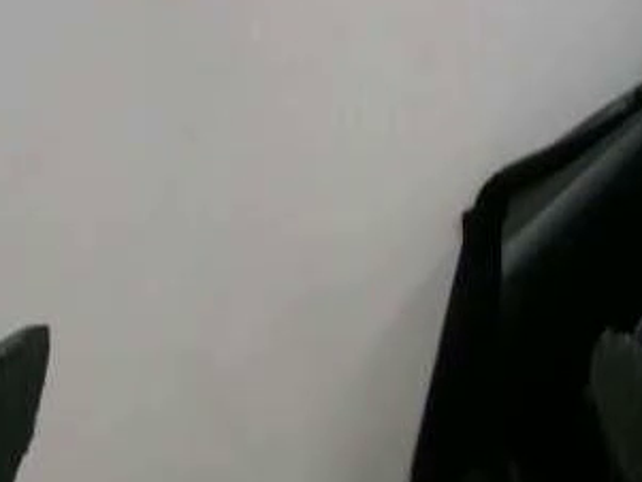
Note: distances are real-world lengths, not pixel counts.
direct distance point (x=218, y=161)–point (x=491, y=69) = 17.3 cm
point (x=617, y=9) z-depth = 45.0 cm
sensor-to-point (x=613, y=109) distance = 45.3 cm
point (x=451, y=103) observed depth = 44.7 cm
